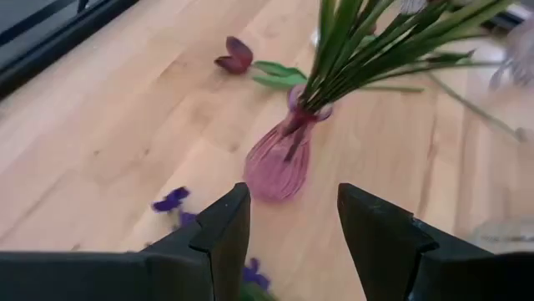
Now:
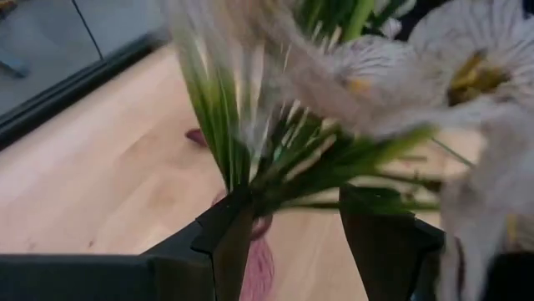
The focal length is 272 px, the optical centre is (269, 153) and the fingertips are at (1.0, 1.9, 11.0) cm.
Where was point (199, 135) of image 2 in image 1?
[230, 61]
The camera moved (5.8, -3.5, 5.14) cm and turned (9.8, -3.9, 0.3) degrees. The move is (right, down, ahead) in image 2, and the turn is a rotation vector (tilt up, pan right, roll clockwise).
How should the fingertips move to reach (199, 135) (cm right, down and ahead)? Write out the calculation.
Same point in image 1: (230, 61)
Lens distortion: small
Without the rotation = (230, 61) rotated by (-9.8, 3.9, -0.3) degrees = (250, 111)
Parallax in x = 250 − 199 = 51 px
Pixels from centre = 250 − 269 = -19 px
Depth = (focal length × move right − pixels from centre × move ahead) / parallax = (272 × 5.8 − (-19) × 5.14) / 51 = (1577.6 − (-97.66)) / 51 = 1675.26 / 51 = 32.8 cm
Right of the camera = (x − centre x) × depth / focal length = (199 − 269) × 32.8 / 272 = -8.4 cm
Down from the camera = (y − centre y) × depth / focal length = (135 − 153) × 32.8 / 272 = -2.2 cm
From the fingertips = (right, down, depth) − fingertips = (-8.4, -2.2, 32.8) − (1.0, 1.9, 11.0) = (-9.4, -4.1, 21.8) cm
Is that point where the fingertips would close? no
